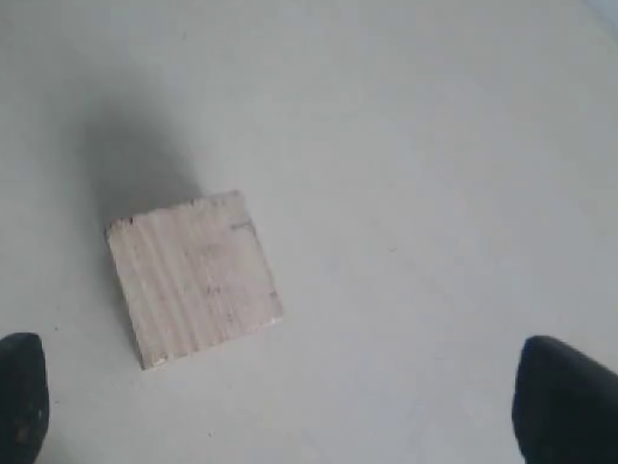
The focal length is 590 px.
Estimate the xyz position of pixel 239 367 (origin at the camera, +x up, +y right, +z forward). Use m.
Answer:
(-0.057, -0.029, 0.248)

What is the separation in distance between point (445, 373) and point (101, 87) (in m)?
0.202

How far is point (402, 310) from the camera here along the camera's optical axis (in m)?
0.275

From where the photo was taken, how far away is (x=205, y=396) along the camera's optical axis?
9.48 inches

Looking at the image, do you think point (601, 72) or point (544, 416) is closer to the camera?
point (544, 416)

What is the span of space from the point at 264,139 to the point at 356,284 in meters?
0.080

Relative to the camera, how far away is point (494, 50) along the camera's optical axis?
0.332 metres

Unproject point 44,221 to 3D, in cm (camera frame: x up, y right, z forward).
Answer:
(0.4, -10.9, 23.9)

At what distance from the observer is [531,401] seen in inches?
4.59

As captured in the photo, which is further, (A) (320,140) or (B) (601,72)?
(B) (601,72)

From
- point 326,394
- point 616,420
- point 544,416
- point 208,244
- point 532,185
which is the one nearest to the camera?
point 616,420

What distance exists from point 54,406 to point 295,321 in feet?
0.333

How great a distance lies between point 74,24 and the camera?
0.265m

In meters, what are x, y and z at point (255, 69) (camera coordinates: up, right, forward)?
(0.079, -0.026, 0.285)

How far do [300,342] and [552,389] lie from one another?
0.516ft

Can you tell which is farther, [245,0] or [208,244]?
[245,0]

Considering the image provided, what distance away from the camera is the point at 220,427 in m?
0.239

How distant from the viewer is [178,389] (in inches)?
9.40

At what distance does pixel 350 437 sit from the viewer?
10.00 inches

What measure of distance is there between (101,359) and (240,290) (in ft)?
0.234

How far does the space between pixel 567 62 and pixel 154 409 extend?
0.948 feet

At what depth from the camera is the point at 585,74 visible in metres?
0.345

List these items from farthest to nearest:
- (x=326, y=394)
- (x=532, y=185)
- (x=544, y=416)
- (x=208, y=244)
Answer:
(x=532, y=185), (x=326, y=394), (x=208, y=244), (x=544, y=416)
